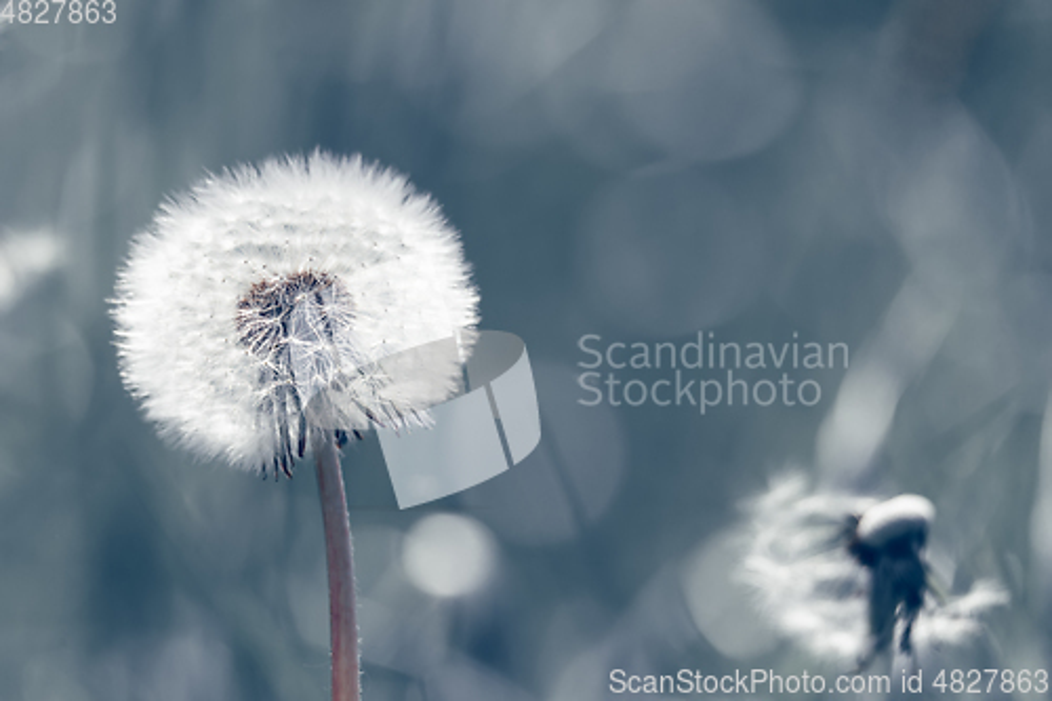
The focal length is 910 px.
Q1. would the white fluffy seed head near (287, 304) be more than 0.7 inches across
A1. Yes.

Q2. What's the depth of the white fluffy seed head near (287, 304) in this frame? Roughly is fine. Write numbers in words.
A2. Four inches.

